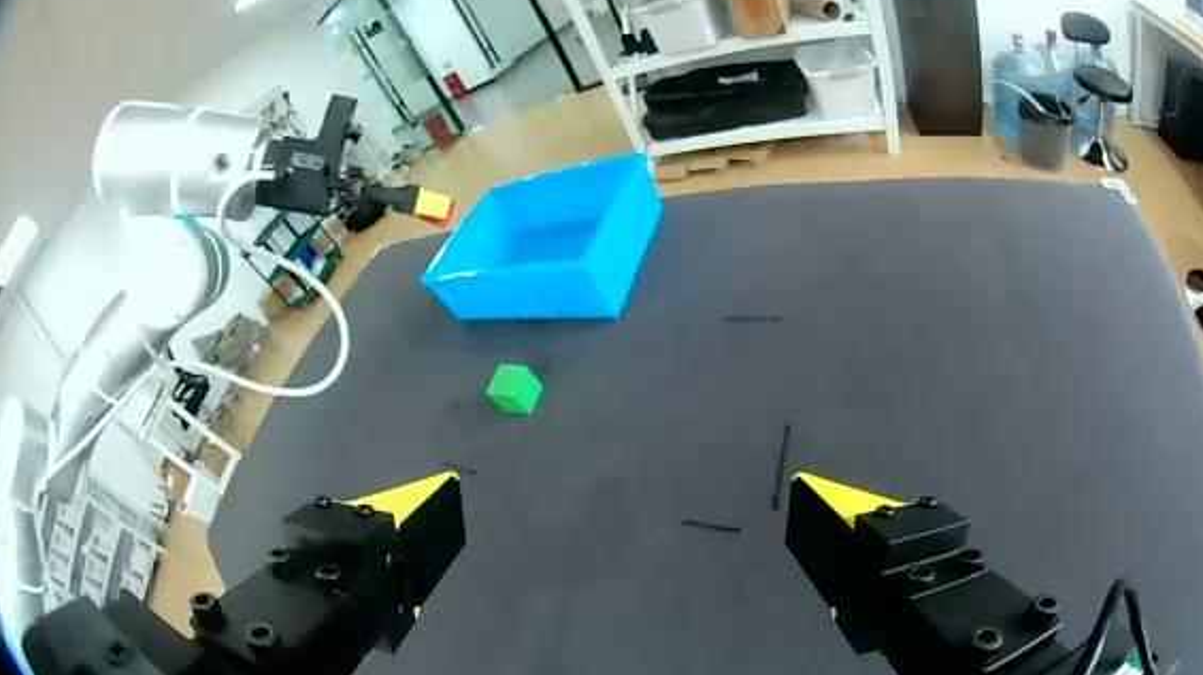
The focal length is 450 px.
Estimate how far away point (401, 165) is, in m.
3.851
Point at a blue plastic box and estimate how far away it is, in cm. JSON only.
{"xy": [552, 243], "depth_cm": 52.5}
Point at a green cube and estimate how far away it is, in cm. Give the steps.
Pixel: (516, 388)
Endpoints: (496, 369), (534, 407)
Span in the image = sqrt((534 - 496)**2 + (407 - 369)**2) = 54 px
True span ~ 4.5 cm
Distance = focal length * true span / span in the image = 450 * 4.5 / 54 = 37.5 cm
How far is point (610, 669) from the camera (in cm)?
20.9
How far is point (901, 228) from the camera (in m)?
0.344
